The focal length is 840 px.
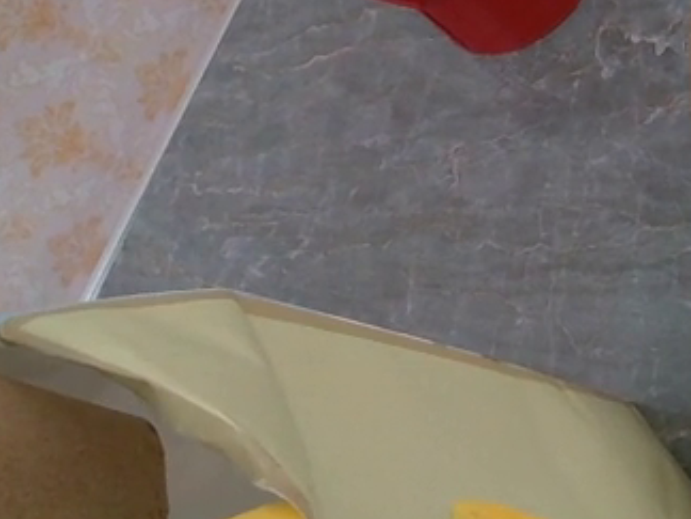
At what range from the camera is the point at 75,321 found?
0.099 metres

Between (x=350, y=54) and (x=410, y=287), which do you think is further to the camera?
(x=350, y=54)

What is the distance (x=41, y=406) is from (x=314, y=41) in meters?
0.415

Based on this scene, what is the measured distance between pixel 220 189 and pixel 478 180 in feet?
0.603

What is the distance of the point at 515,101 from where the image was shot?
0.394m

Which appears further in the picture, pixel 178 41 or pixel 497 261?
pixel 178 41

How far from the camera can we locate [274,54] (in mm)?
517

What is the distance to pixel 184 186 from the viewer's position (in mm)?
540

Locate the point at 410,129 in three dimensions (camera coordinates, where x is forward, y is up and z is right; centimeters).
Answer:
(43.2, 6.8, 3.4)

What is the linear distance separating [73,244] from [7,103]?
0.401ft

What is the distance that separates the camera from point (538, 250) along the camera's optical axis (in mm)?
368

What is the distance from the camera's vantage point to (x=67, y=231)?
63.3 centimetres

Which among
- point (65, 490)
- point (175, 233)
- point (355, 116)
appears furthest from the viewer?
point (175, 233)

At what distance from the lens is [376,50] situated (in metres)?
0.462

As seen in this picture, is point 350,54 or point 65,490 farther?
point 350,54

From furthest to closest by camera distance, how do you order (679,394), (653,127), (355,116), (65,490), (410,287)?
(355,116) > (410,287) > (653,127) > (679,394) > (65,490)

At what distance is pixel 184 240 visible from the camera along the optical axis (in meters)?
0.526

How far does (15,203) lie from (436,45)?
13.10 inches

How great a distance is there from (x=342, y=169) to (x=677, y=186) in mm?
184

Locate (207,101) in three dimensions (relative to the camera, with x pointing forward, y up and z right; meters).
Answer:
(0.546, 0.103, -0.090)

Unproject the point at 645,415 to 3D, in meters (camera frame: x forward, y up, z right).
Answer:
(0.320, -0.060, 0.116)

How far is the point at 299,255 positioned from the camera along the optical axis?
459 mm

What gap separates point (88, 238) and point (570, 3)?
0.415m
